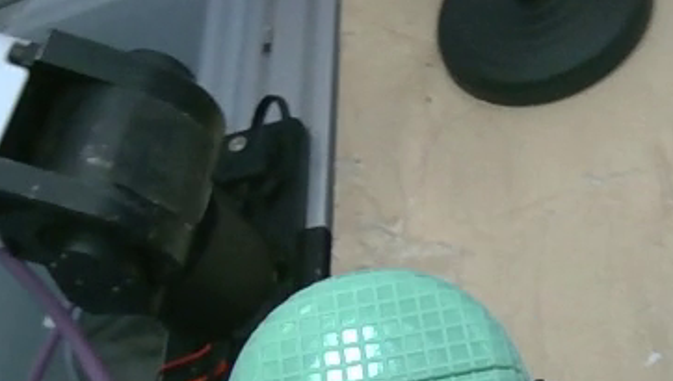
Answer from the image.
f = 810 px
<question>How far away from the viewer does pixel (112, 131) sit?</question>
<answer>29.1 cm.</answer>
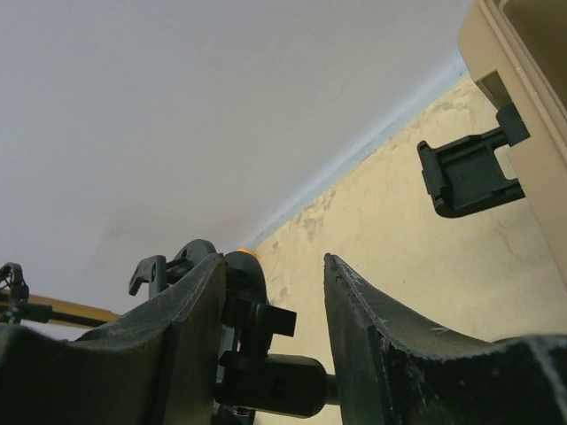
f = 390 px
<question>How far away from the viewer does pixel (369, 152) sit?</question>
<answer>50.8 cm.</answer>
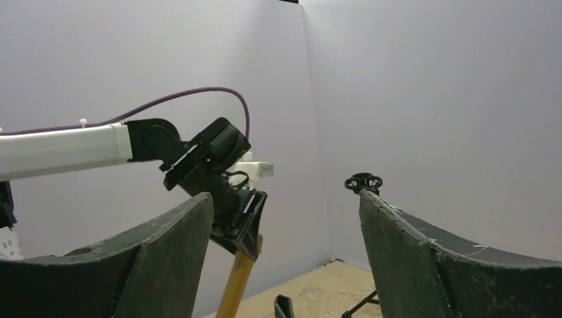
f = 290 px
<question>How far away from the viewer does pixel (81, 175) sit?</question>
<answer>65.3 cm.</answer>
